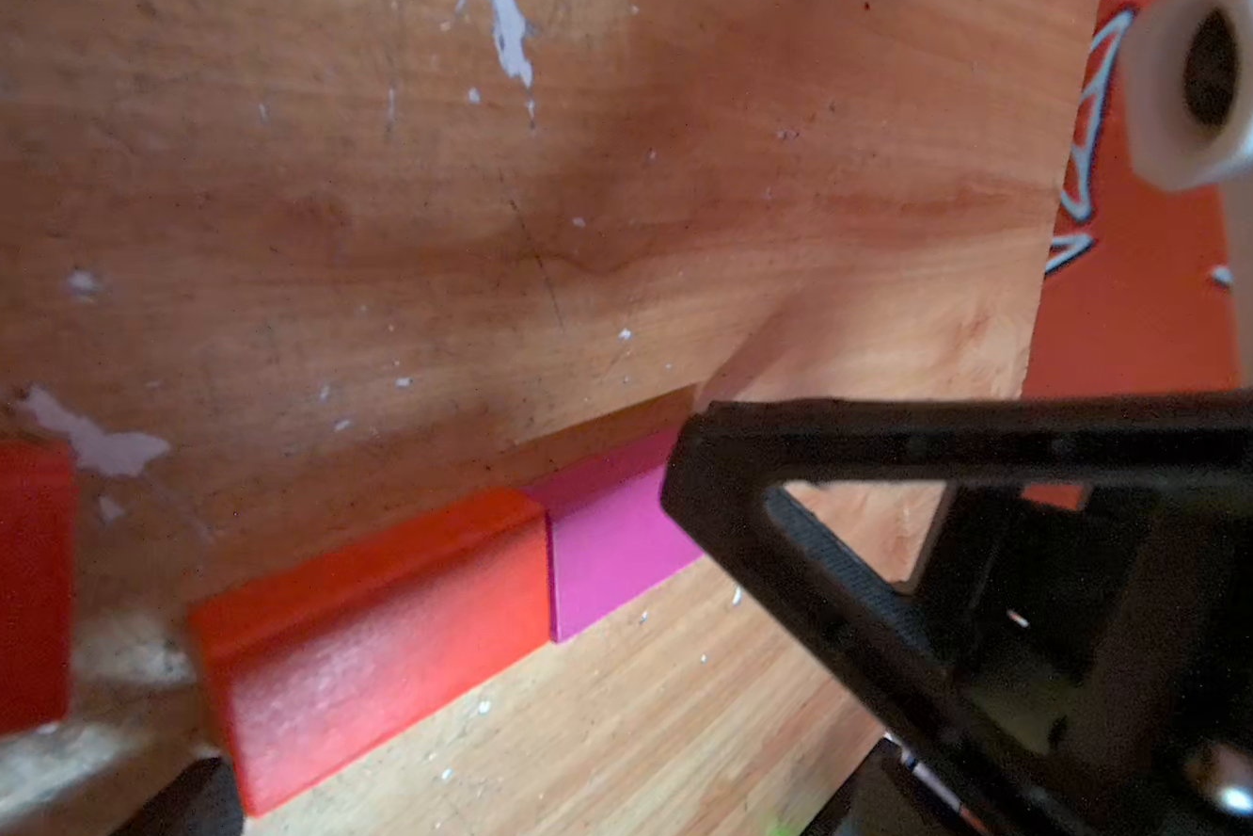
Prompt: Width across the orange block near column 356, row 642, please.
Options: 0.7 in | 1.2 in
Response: 1.2 in

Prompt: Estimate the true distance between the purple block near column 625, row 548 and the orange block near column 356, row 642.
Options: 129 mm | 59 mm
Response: 59 mm

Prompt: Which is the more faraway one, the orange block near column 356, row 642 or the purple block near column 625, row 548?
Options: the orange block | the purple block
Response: the purple block

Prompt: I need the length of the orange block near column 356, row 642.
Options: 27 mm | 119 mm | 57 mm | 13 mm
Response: 57 mm

